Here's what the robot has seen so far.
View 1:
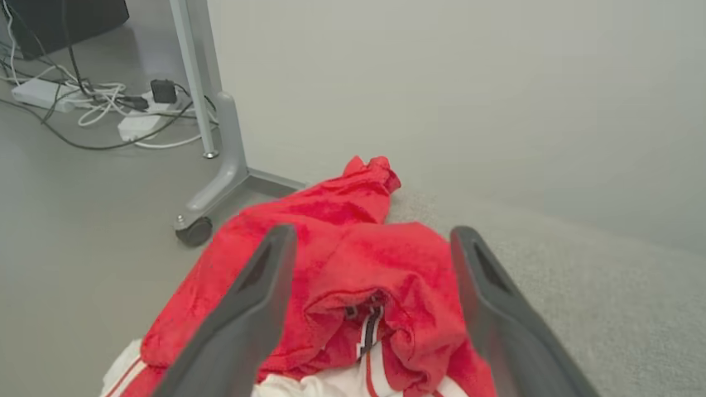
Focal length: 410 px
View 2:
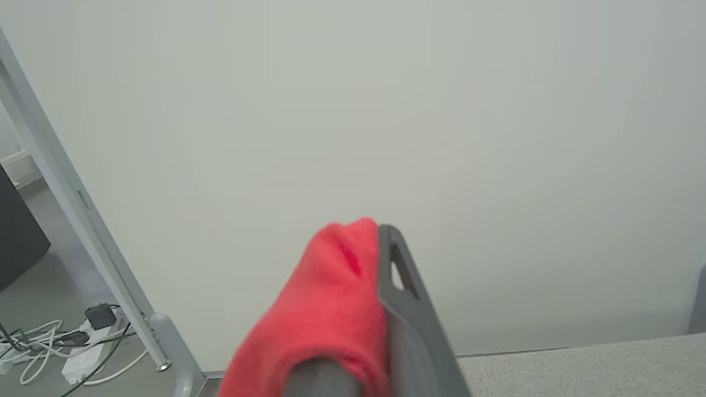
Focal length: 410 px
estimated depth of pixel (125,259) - 74.8 centimeters.
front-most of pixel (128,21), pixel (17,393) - Pixel (128,21).
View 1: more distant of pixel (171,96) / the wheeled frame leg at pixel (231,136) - Pixel (171,96).
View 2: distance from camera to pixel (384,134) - 56.0 centimeters.
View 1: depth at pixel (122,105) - 139.1 centimeters.
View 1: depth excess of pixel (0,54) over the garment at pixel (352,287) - 142.1 centimeters.
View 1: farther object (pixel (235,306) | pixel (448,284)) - Pixel (448,284).
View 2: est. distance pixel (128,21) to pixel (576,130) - 59.8 centimeters.
